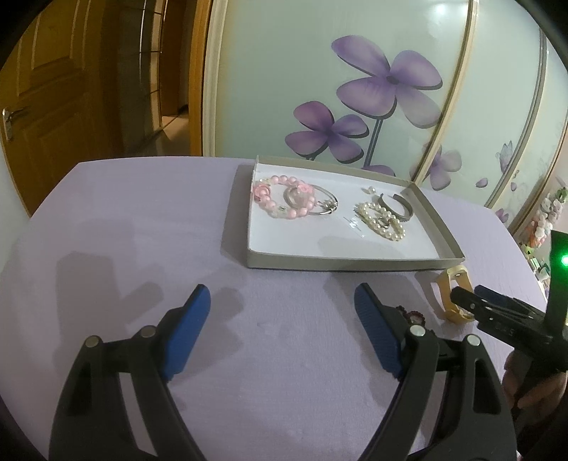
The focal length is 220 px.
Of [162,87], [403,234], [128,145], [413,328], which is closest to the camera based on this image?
[413,328]

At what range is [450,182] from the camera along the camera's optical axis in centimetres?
84.7

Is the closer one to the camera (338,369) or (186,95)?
(338,369)

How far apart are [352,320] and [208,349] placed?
0.423 ft

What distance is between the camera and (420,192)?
33.9cm

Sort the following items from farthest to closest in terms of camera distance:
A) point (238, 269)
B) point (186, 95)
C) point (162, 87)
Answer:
1. point (186, 95)
2. point (162, 87)
3. point (238, 269)

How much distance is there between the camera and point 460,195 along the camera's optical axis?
913mm

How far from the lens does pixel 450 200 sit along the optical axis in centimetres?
41.6

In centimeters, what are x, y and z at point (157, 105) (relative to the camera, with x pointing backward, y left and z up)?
(-198.5, 151.6, 152.4)

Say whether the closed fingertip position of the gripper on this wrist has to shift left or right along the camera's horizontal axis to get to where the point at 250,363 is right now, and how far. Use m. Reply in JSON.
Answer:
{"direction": "left", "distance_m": 0.025}

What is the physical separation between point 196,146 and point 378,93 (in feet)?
2.011

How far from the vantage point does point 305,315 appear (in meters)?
0.182

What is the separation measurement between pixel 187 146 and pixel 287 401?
7.690 ft

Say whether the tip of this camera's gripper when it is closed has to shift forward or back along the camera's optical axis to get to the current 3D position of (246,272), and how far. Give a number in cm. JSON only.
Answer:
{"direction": "forward", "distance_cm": 7.4}

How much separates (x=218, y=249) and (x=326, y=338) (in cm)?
13.6

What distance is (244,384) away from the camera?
132 millimetres

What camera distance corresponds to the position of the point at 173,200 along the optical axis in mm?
260

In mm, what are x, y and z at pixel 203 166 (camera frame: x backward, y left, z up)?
(-326, 129, 106)

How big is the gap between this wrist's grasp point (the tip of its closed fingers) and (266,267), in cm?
7.8

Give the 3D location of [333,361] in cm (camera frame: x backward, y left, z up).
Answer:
(-15.4, -4.2, -10.7)

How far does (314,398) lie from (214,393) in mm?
76

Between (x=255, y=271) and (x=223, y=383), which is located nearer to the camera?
(x=223, y=383)

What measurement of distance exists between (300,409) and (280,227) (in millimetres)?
191

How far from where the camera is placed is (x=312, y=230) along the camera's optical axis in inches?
10.15

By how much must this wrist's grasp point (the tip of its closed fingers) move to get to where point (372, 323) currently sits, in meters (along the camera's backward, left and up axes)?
(0.043, -0.041, -0.007)

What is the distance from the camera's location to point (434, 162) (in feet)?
2.520

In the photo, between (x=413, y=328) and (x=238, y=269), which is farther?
(x=238, y=269)
